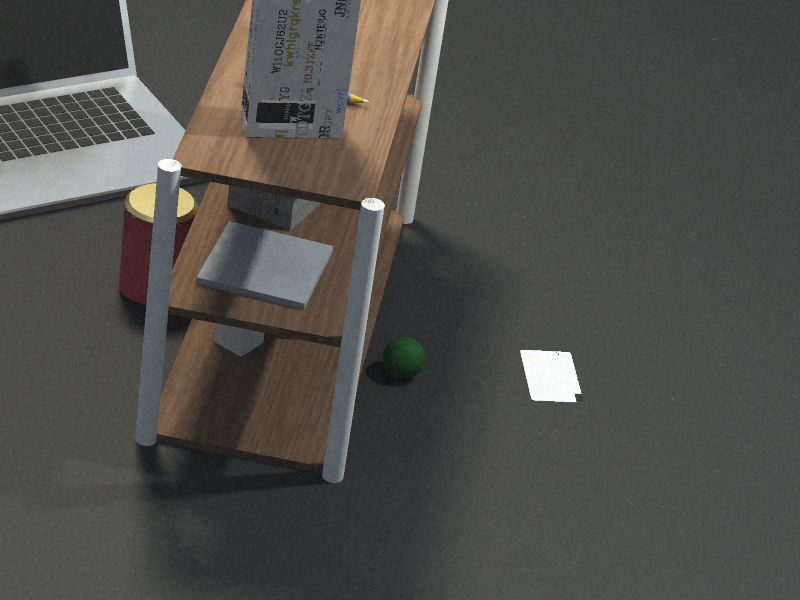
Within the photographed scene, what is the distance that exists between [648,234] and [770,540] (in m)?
0.526

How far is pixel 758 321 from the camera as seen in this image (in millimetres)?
2443

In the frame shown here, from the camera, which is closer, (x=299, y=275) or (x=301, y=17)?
(x=301, y=17)

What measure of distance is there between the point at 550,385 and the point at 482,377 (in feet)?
0.230

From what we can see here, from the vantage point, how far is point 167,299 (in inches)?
80.30

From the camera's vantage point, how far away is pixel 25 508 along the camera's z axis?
203.3 cm

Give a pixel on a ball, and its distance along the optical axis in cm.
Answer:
(404, 358), 224.3 cm

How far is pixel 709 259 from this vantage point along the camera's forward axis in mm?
2534

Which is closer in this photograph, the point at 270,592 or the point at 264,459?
the point at 270,592

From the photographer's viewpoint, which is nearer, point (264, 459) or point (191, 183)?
point (264, 459)

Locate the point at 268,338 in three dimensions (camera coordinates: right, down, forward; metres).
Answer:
(-0.134, 0.039, 2.283)

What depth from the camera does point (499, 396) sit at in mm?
2268

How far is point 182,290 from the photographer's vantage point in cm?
207.2

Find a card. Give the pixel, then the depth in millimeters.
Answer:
[551, 376], 2307 millimeters

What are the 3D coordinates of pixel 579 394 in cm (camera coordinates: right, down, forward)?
(18.3, 9.6, 228.8)

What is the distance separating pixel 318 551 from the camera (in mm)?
2038

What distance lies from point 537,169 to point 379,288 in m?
0.352

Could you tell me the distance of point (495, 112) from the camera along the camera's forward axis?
9.010 feet

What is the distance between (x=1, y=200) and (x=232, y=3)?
1.917 ft
